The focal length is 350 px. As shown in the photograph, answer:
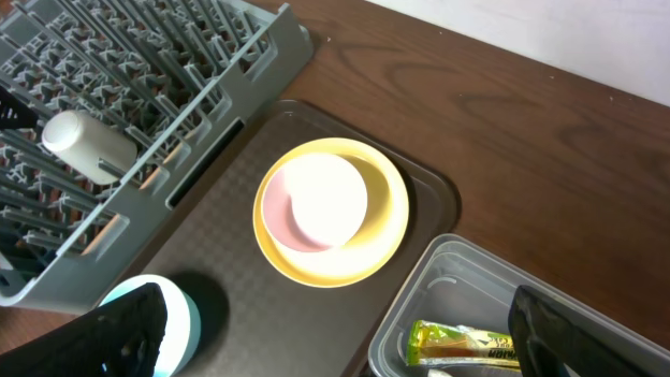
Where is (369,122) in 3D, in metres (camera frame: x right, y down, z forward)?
(0.048, -0.089, 0.475)

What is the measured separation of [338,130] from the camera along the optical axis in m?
0.473

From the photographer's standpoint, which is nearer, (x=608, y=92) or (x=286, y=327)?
(x=286, y=327)

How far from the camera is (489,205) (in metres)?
0.409

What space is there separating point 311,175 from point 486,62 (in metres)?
0.297

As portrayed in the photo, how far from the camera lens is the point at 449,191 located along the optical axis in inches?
16.42

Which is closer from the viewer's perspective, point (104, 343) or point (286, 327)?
point (104, 343)

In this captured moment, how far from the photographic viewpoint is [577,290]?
36.2 centimetres

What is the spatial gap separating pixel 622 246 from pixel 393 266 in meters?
0.245

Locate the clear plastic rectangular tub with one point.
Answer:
[477, 277]

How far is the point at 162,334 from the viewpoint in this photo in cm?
9.7

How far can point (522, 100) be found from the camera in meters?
0.456

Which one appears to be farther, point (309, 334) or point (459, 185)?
point (459, 185)

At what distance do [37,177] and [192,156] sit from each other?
0.277 m

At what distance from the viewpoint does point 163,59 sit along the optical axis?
51.0 centimetres

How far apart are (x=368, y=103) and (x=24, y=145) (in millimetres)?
492

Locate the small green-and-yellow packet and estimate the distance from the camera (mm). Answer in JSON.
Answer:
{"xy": [460, 342], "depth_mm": 340}

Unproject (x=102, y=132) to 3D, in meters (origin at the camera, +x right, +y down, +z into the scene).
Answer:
(-0.290, -0.070, 0.430)

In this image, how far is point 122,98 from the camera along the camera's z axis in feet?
1.749
